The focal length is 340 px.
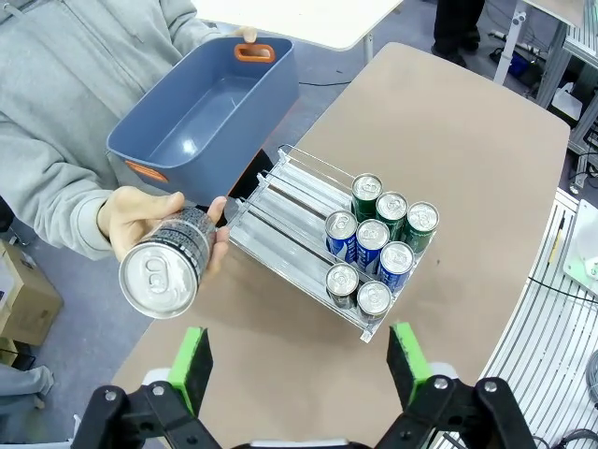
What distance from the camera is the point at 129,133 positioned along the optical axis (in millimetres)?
485

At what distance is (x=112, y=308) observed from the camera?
1640 mm

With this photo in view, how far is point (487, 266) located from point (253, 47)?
0.603 metres

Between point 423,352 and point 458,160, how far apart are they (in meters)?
0.425

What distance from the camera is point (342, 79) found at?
6.752 ft

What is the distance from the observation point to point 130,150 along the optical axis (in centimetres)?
49.7

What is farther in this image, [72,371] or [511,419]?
[72,371]

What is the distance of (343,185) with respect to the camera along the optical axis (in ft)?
2.345

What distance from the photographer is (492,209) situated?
0.639 metres

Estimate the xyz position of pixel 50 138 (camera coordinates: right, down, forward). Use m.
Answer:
(-0.426, -0.150, 0.447)

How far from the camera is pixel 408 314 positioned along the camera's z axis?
0.587 metres

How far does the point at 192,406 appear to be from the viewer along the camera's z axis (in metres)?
0.103

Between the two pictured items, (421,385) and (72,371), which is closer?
(421,385)

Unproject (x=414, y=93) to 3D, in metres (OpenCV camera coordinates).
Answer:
(0.295, -0.348, 0.794)

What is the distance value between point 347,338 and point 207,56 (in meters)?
0.577

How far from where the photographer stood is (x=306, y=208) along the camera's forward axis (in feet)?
2.311

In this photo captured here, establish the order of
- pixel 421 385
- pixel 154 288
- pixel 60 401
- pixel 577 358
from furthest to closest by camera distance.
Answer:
pixel 60 401
pixel 577 358
pixel 154 288
pixel 421 385

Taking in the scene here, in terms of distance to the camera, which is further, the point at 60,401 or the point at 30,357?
the point at 30,357

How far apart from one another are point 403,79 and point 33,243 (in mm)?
2608

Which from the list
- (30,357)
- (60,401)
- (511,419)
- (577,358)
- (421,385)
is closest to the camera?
(511,419)

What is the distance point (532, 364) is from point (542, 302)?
15.4 centimetres

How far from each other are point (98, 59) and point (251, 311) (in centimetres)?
54.3

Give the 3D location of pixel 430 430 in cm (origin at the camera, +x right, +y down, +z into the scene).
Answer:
(3.6, 5.7, 7.8)
